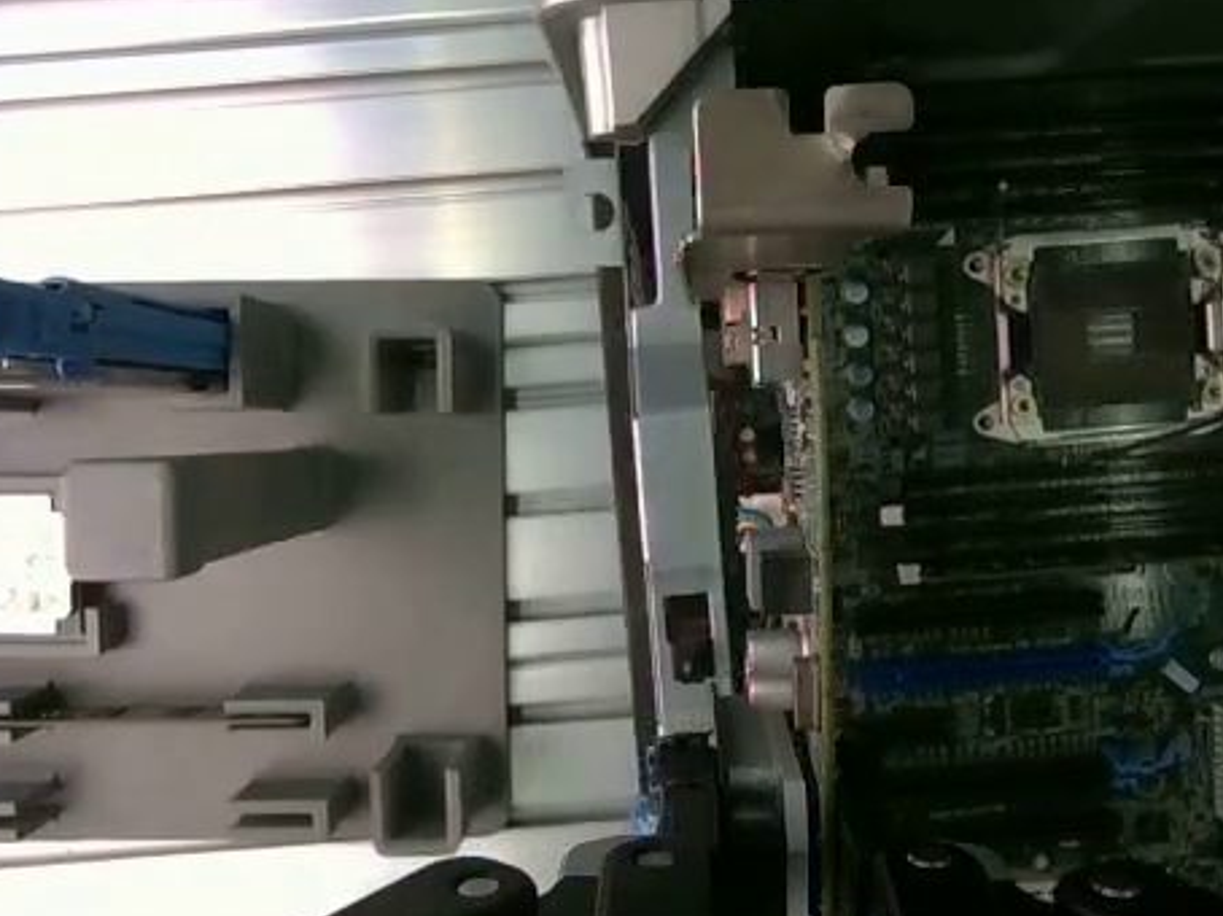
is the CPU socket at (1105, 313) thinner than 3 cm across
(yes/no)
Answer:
no
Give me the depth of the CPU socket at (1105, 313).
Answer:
37.6 cm
